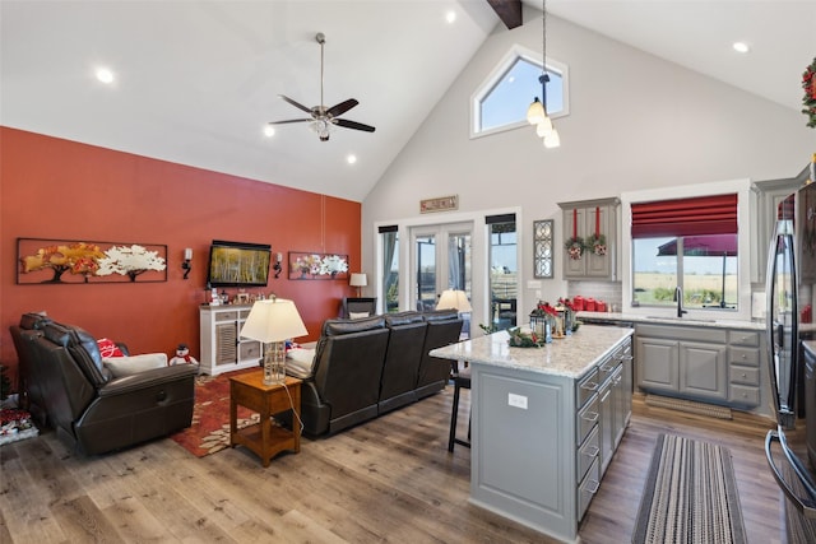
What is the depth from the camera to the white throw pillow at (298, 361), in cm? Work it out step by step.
Opposite edges: (300, 347), (300, 378)
Real size across the line of sight ≈ 29.3 cm
Apparent size = 378 - 347 = 31 px
Focal length ≈ 390 px
Depth = focal length × real size / apparent size = 390 × 29.3 / 31 = 368.6 cm
